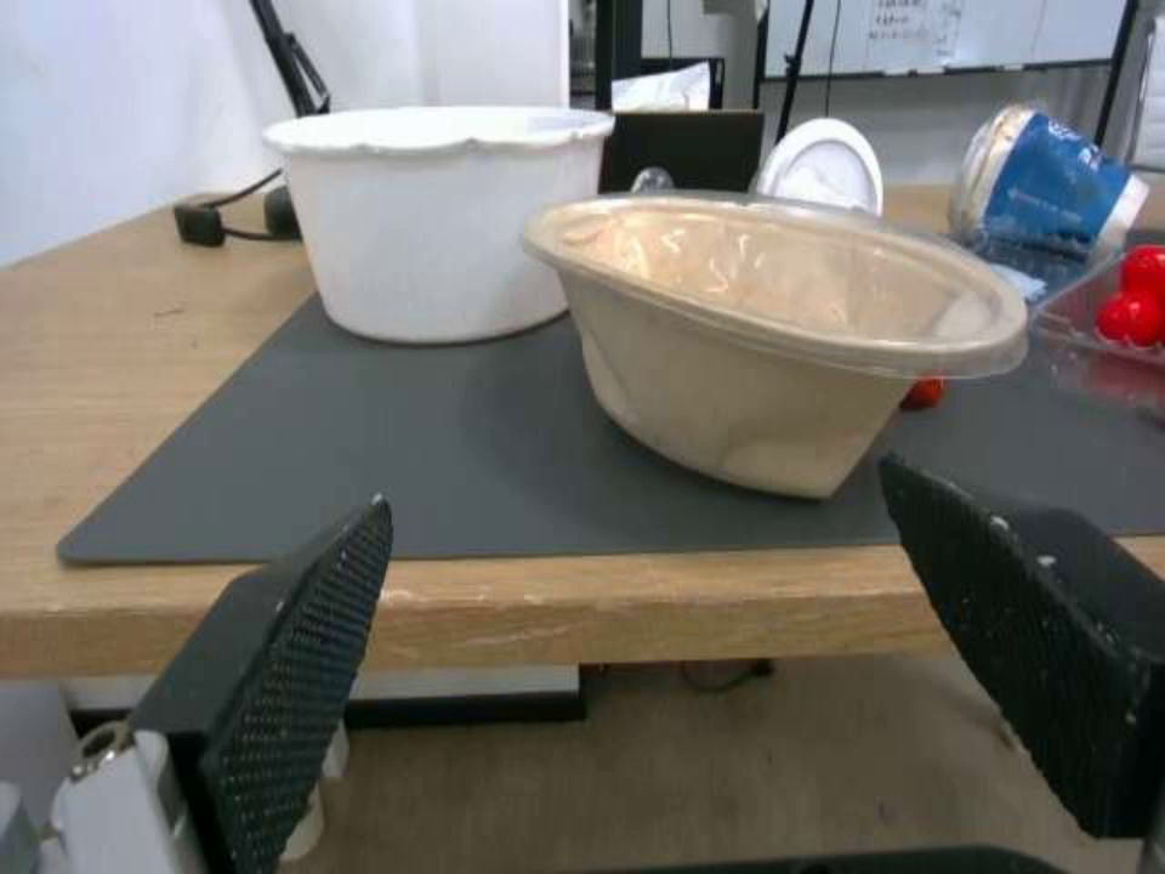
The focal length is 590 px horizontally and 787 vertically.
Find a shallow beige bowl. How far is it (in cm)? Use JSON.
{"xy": [777, 328], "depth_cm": 17.6}
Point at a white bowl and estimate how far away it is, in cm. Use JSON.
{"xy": [430, 213], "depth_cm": 32.1}
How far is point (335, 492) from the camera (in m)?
0.247
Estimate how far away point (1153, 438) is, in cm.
26.9
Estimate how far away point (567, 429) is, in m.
0.283
